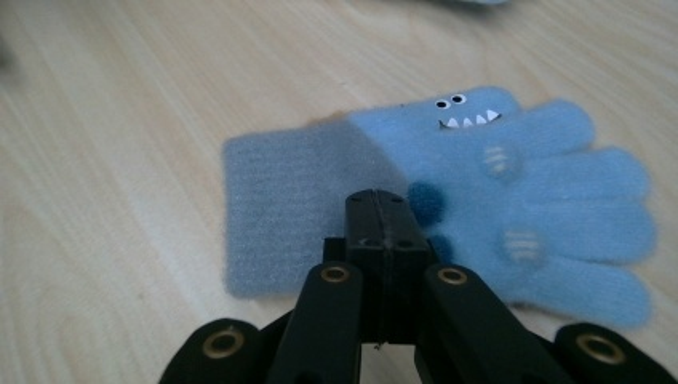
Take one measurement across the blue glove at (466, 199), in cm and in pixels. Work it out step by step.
Actual size ≈ 14.7 cm
Endpoints: (225, 181), (649, 213)
Size in the image = √((649 − 225)² + (213 − 181)²) = 425 px
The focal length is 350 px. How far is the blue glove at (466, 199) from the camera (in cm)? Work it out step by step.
Distance from the camera = focal length × actual size ÷ size in the image = 350 × 14.7 ÷ 425 = 12.1 cm
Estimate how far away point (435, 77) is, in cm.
13.9
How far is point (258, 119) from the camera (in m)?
0.138
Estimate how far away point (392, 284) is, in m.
0.075
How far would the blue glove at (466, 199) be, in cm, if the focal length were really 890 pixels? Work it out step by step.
Distance from the camera = focal length × actual size ÷ size in the image = 890 × 14.7 ÷ 425 = 30.8 cm
